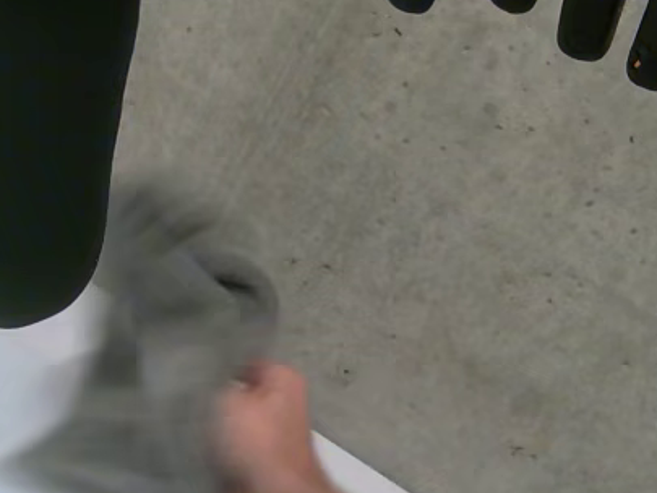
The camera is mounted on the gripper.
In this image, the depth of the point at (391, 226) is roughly 68.8cm.
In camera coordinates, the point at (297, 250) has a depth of 72.0cm.
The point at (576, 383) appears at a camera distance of 64.8cm.
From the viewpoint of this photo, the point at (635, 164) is 61.3cm away.
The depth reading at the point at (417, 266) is 68.4cm.
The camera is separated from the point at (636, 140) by 61.0cm.
